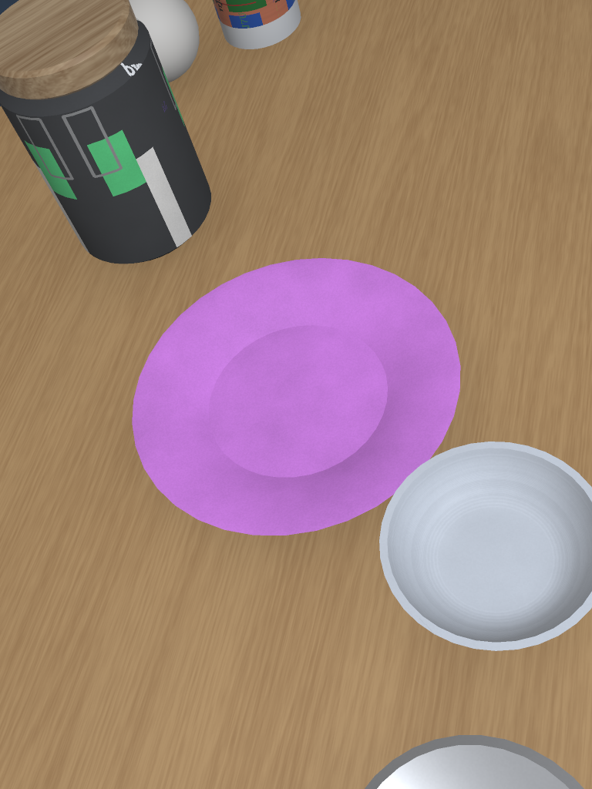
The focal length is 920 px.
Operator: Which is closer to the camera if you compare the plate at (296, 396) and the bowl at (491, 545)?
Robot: The bowl.
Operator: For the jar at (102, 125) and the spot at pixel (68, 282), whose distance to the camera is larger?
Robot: The spot at pixel (68, 282).
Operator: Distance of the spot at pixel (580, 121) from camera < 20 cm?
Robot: No.
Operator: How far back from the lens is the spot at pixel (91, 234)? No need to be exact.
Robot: Roughly 47 cm.
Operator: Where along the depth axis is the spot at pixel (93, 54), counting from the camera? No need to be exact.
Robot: Roughly 39 cm.
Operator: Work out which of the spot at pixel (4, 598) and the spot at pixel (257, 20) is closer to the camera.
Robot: The spot at pixel (4, 598).
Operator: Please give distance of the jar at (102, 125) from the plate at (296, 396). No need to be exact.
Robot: Roughly 15 cm.
